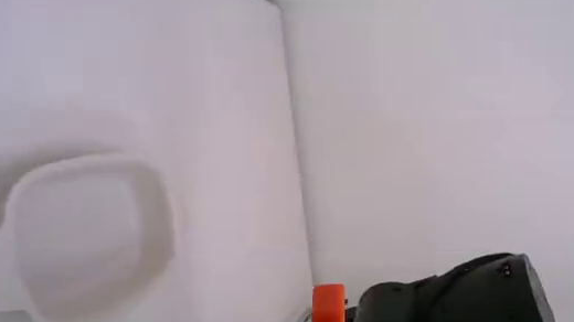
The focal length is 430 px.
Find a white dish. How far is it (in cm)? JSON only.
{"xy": [83, 238], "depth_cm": 41.8}
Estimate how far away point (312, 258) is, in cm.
104.5
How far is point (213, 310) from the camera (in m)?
0.638
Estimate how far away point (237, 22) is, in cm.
74.3
